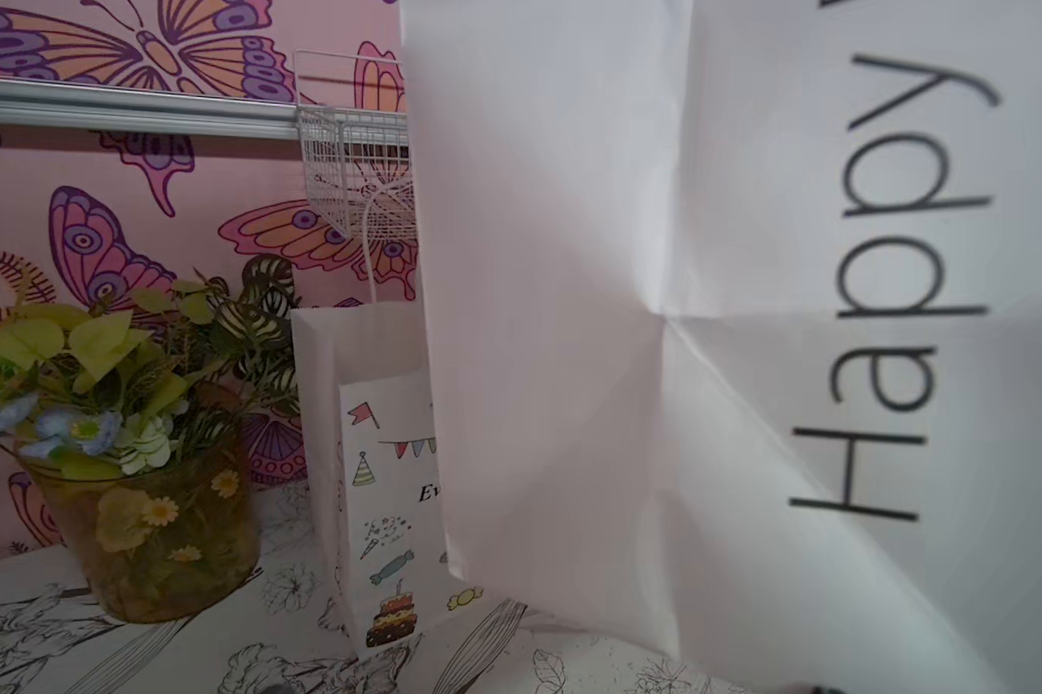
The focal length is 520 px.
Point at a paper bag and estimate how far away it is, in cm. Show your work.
Pixel: (357, 349)
Edge pixels: (344, 308), (413, 633)
Apparent span = √((413 - 344)² + (633 - 308)²) = 332 px
True span ≈ 28.7 cm
Distance from the camera = focal length × true span / apparent span = 520 × 28.7 / 332 = 45.0 cm
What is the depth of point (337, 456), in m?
0.380
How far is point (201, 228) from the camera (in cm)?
52.1
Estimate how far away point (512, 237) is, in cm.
11.5
